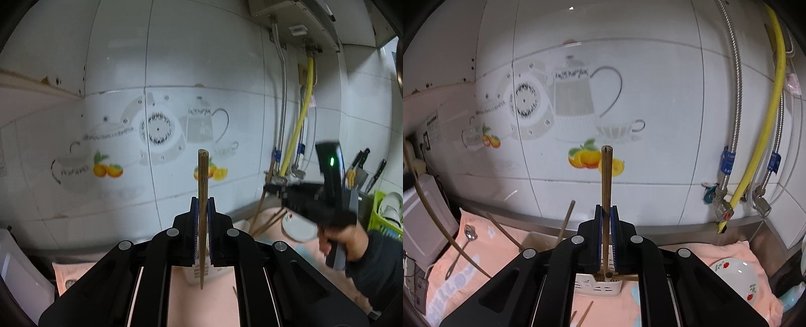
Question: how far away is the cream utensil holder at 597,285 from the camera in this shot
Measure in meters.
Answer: 0.228 meters.

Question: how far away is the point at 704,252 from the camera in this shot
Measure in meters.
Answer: 0.285 meters.

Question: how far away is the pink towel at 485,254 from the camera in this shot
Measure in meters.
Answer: 0.332 meters.

